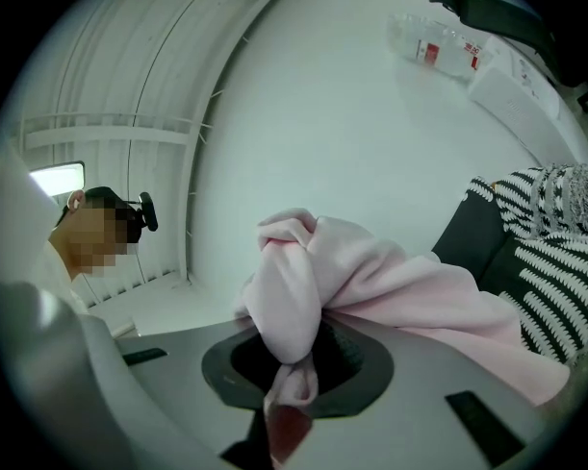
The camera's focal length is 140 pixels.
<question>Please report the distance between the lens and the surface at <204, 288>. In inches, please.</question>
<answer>Estimated at 71.4 in.</answer>
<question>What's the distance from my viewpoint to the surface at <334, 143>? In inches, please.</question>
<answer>Looks like 28.7 in.</answer>
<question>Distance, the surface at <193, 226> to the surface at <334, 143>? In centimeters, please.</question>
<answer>I'd say 175.2 cm.</answer>
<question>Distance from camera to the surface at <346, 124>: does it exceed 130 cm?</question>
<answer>No</answer>
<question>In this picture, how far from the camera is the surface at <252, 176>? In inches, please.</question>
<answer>41.0 in, roughly.</answer>
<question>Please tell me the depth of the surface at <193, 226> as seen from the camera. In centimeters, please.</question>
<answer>I'd say 160.2 cm.</answer>
